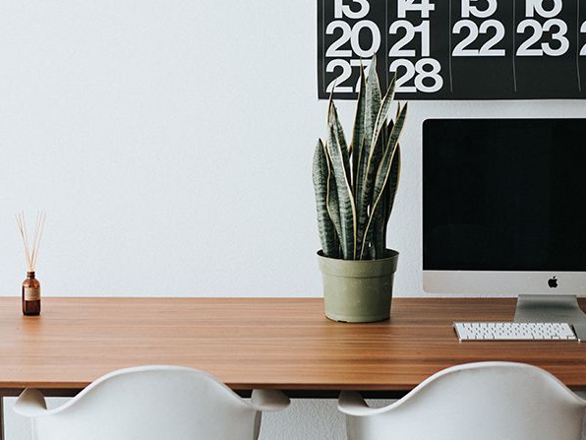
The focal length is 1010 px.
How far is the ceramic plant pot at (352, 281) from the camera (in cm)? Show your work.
Endpoints: (316, 260), (398, 260)
Actual size: about 18.4 cm
Apparent size = 398 - 316 = 82 px
Depth = focal length * actual size / apparent size = 1010 * 18.4 / 82 = 226.6 cm
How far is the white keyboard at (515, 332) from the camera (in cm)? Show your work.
Endpoints: (454, 331), (574, 331)
Actual size: about 25.6 cm
Apparent size = 574 - 454 = 120 px
Depth = focal length * actual size / apparent size = 1010 * 25.6 / 120 = 215.5 cm
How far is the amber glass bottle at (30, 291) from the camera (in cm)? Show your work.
Endpoints: (31, 271), (31, 316)
Actual size: about 10.8 cm
Apparent size = 316 - 271 = 45 px
Depth = focal length * actual size / apparent size = 1010 * 10.8 / 45 = 242.4 cm
